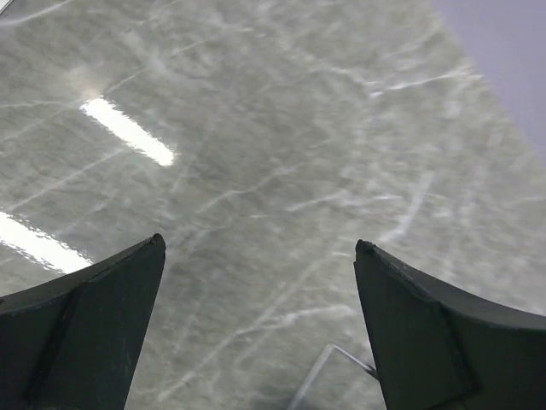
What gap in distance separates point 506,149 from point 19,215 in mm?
646

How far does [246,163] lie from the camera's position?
360 millimetres

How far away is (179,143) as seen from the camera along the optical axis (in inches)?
13.02

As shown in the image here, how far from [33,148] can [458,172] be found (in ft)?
1.713

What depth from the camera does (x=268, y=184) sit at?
37.2cm

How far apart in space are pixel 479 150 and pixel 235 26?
1.308ft

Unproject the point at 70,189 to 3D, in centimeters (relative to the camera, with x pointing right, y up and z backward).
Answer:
(-18.1, 1.6, -29.8)

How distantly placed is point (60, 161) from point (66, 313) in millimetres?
265

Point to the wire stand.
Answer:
(312, 372)

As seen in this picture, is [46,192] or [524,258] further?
[524,258]

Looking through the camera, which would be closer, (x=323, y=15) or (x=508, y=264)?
(x=323, y=15)

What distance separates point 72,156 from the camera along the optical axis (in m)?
0.296

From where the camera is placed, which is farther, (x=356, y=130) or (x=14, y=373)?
(x=356, y=130)

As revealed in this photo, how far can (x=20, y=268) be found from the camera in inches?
11.36

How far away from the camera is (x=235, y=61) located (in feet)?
1.129

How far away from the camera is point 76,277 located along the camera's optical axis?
0.095 meters

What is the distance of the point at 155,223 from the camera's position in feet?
1.081

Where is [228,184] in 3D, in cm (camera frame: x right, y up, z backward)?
(-4.6, 2.4, -35.4)
